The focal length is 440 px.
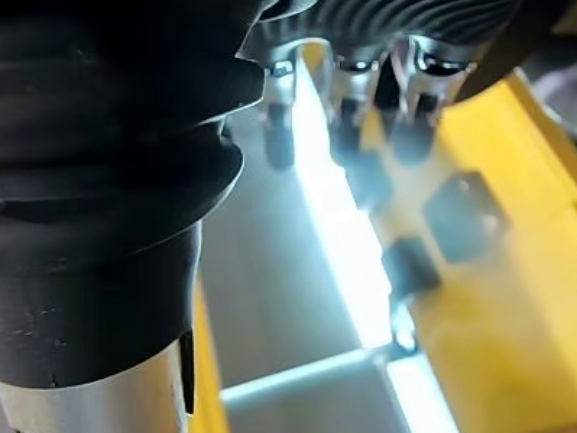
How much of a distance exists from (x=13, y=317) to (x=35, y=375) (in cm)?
1.4

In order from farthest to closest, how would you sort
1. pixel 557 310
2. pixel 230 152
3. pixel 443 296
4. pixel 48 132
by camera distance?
pixel 443 296, pixel 557 310, pixel 230 152, pixel 48 132

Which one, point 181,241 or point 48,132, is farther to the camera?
point 181,241

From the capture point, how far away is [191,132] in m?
0.067

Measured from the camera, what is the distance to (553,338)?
58.7cm

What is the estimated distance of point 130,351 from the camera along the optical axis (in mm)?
80

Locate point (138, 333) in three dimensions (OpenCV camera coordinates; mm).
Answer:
(-26, 21, 78)

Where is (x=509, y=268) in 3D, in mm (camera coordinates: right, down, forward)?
(315, 74, 628)

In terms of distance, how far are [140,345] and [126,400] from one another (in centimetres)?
1.4

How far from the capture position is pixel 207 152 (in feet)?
0.231

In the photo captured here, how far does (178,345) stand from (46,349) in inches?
0.96

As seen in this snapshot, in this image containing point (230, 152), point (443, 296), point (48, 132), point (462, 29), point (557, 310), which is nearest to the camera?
point (48, 132)

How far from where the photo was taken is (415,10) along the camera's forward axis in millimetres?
102

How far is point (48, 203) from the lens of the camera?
0.061 m

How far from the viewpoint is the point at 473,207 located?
2.185 feet

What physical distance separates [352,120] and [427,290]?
0.703 m

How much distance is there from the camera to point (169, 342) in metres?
0.086

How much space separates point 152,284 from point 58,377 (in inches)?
0.93

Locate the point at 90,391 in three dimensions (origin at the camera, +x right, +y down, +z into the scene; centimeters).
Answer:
(-3.6, 3.2, 8.1)

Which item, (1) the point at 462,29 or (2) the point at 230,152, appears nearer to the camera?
(2) the point at 230,152

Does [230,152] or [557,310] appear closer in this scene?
[230,152]

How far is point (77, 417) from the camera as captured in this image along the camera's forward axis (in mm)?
83
